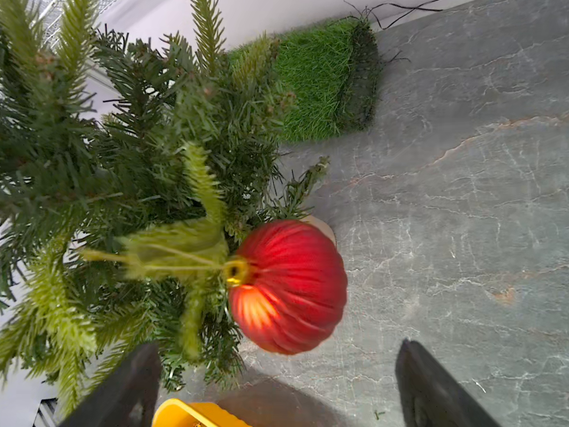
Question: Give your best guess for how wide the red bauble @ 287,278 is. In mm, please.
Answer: 51 mm.

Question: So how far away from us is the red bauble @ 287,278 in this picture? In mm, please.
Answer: 129 mm.

